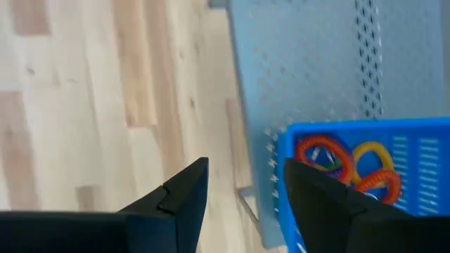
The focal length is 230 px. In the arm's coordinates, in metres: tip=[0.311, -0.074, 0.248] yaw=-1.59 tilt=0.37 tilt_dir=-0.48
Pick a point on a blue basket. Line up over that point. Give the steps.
Blue basket: at (415, 139)
Going straight down, the gripper lands at: (204, 134)
Offset right in the picture ≈ 0.203 m
Offset up in the picture ≈ 0.004 m
Picture right, in the arm's axes = (cos(yaw), sin(yaw)) = (cos(-1.59), sin(-1.59)) = (-0.019, -1.000)
Picture up, in the arm's axes = (-sin(yaw), cos(yaw)) = (1.000, -0.019)
Move = offset right · picture right + offset up · picture up = 0.203 · (-0.019, -1.000) + 0.004 · (1.000, -0.019) = (0.000, -0.203) m
Target = tip + move = (0.311, -0.074) + (0.000, -0.203) = (0.311, -0.277) m
Length of the move = √(0.000² + (-0.203)²) = 0.203 m
Already lined up (within 0.02 m)? 0.203 ≥ 0.02, so no
